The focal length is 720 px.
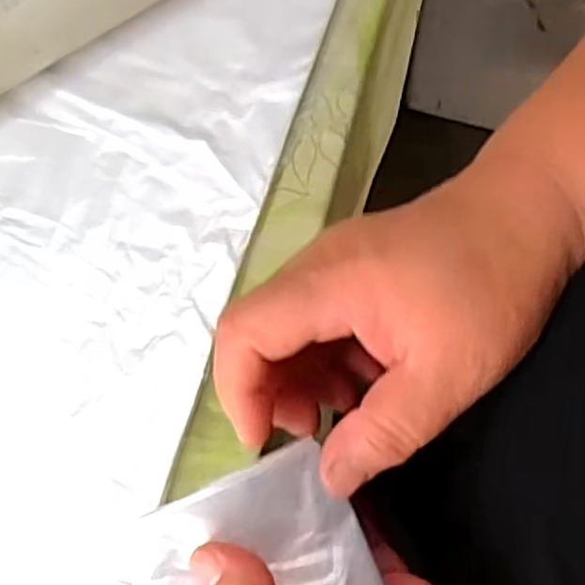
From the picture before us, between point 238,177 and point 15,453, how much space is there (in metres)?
0.17

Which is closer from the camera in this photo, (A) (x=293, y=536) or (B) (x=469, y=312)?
(B) (x=469, y=312)

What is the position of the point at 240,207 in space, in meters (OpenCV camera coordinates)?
(-0.026, -0.041, 0.358)

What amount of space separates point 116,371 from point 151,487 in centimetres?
5.7

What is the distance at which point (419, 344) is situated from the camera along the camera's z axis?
9.18 inches

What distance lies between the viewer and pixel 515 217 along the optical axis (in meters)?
0.24

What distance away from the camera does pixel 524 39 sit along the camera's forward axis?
39.72 inches

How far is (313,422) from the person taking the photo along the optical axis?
277mm

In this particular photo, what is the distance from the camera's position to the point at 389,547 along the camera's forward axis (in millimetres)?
288

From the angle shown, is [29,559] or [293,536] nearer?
[293,536]

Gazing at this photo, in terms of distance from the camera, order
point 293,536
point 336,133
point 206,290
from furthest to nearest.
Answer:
point 336,133 → point 206,290 → point 293,536

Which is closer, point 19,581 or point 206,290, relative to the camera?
point 19,581

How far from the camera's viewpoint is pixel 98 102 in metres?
0.38

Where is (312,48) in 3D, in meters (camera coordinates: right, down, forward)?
(0.010, -0.129, 0.393)

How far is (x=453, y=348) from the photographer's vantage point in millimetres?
233

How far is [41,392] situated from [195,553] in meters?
0.12

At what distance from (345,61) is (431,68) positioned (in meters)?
0.73

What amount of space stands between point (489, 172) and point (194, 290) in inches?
5.76

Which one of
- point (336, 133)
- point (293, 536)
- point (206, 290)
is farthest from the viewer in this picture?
point (336, 133)

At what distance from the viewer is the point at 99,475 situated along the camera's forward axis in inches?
12.15

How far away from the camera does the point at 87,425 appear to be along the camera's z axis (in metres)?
0.32

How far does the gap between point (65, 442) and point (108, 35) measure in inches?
8.51

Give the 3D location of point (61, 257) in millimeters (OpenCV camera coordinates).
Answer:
(-114, -16, 351)
